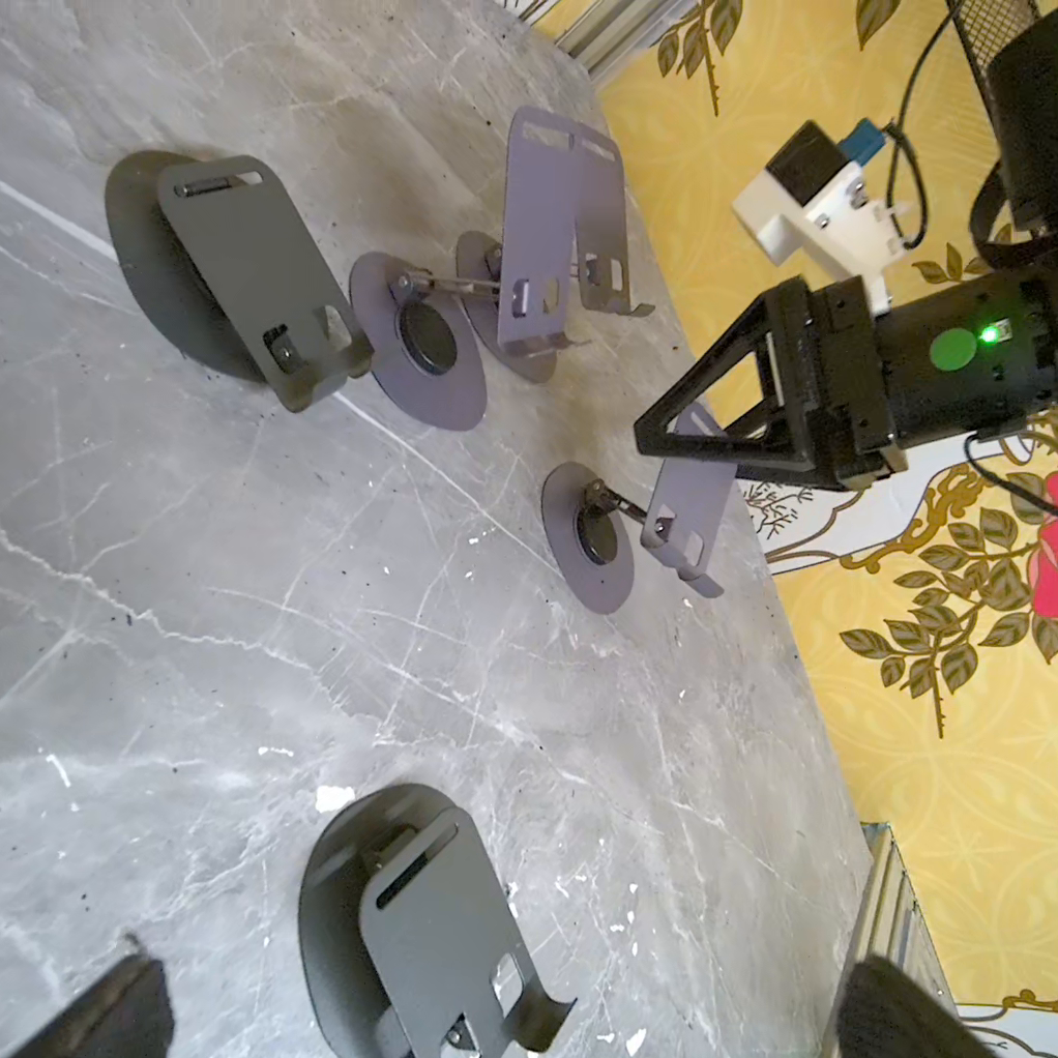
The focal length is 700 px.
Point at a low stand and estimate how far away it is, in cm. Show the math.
Position in the image: (416, 960)
Edges: (323, 1033), (516, 925)
Size in the image = √((516 - 323)² + (1033 - 925)²) = 221 px
True size ≈ 7.2 cm
Distance = focal length · true size / size in the image = 700 · 7.2 / 221 = 22.8 cm
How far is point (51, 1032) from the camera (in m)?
0.079
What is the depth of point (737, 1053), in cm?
37.4
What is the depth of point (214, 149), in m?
0.268
